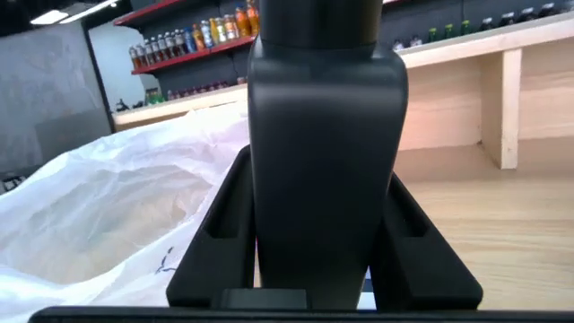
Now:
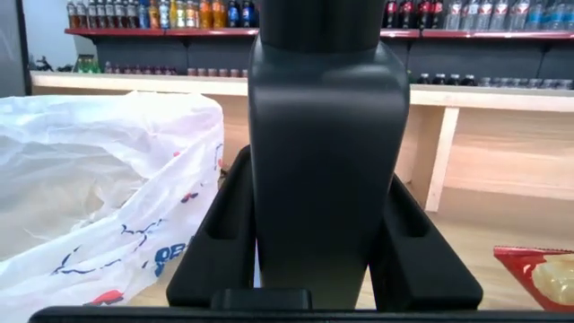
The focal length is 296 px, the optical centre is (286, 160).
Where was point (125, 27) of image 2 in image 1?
[176, 55]
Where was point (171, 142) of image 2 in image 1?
[230, 149]
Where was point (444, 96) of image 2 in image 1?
[499, 40]
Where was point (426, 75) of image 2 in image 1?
[489, 20]
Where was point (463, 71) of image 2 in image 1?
[536, 2]
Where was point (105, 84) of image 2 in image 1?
[168, 110]
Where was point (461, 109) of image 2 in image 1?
[525, 49]
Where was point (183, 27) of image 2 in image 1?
[225, 41]
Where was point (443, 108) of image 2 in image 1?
[501, 53]
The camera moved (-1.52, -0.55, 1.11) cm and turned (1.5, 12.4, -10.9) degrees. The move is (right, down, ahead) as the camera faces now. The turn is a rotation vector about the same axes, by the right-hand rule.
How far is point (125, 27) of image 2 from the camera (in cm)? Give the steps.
In image 1: (176, 55)
Lens distortion: small
Without the rotation = (176, 55) rotated by (-1.5, -12.4, 10.9) degrees = (122, 26)
Shift in x = 122 − 125 = -3 px, too small to triangulate
Depth ≈ 170.8 cm
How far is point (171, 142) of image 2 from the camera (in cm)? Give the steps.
In image 1: (230, 149)
Lens distortion: small
Without the rotation = (230, 149) rotated by (-1.5, -12.4, 10.9) degrees = (163, 139)
Shift in x = 163 − 171 = -8 px, too small to triangulate
Depth ≈ 40.8 cm
